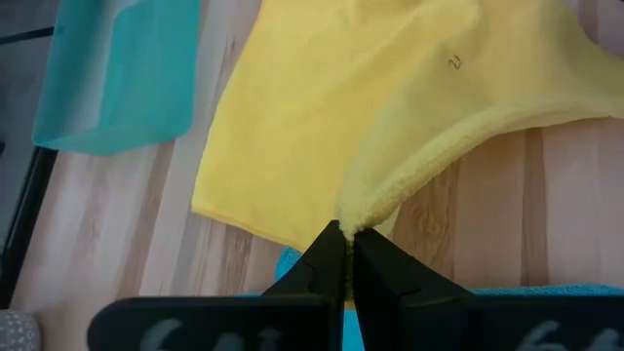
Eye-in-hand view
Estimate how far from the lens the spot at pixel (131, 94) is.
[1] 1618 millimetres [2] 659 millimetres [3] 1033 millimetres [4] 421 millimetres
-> 4
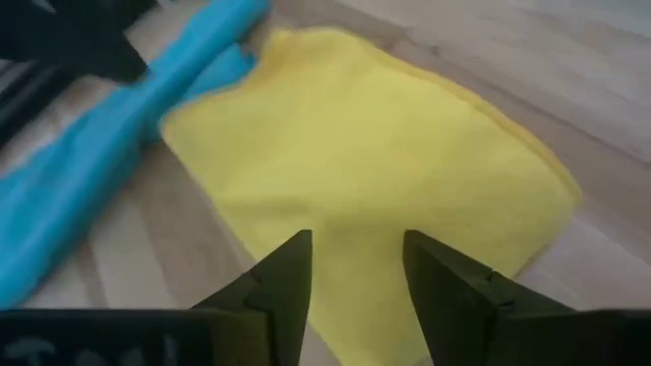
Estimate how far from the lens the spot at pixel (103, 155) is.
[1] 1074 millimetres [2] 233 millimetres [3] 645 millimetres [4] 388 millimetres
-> 2
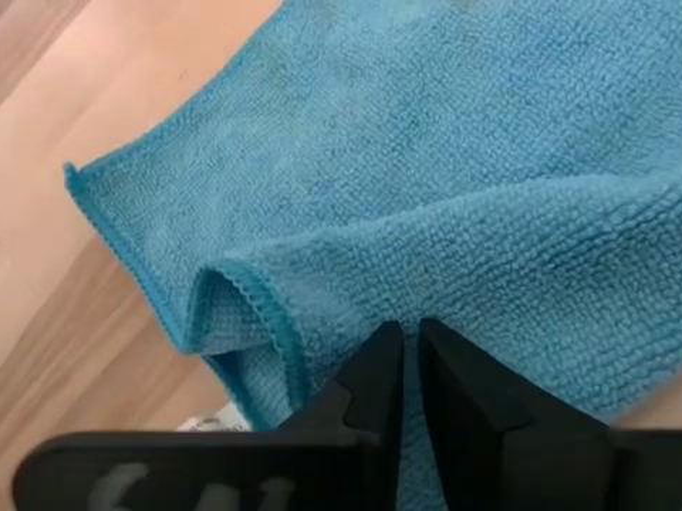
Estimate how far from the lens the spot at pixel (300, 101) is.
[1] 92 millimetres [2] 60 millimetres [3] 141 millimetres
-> 3
